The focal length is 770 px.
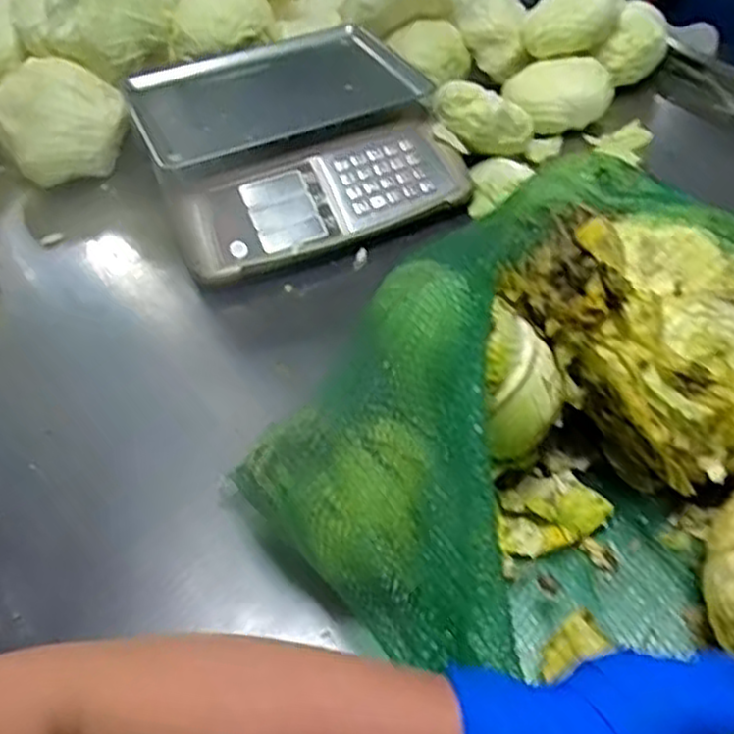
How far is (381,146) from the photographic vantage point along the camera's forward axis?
0.933 meters

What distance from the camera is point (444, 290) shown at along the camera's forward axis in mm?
570

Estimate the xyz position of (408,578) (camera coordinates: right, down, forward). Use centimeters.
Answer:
(2.6, 13.1, 48.0)

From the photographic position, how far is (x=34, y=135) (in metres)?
1.044

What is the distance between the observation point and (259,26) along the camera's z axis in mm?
1137

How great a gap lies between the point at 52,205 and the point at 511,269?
66.7 centimetres

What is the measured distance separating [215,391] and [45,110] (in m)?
0.534

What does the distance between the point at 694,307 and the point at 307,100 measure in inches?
29.97

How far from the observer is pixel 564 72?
1.030 meters

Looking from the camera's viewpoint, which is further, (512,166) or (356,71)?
(356,71)

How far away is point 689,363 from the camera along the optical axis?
553 millimetres

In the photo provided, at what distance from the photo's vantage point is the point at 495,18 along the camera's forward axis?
3.531ft

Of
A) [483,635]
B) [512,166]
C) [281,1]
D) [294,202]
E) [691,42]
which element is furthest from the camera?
[691,42]

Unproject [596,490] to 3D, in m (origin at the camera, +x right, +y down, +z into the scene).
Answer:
(0.188, 0.101, 0.637)

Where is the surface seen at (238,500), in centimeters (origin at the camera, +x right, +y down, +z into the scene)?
(-10.9, 11.4, 65.6)

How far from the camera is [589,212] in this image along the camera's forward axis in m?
0.617

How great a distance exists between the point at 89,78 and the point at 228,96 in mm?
189

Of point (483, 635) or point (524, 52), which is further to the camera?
point (524, 52)

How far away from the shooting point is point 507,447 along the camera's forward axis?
1.921ft

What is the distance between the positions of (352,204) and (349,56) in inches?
13.54

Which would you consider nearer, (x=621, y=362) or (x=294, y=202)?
(x=621, y=362)

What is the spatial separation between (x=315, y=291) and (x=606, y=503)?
434mm

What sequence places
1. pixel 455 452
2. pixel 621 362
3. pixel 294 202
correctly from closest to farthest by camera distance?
1. pixel 455 452
2. pixel 621 362
3. pixel 294 202
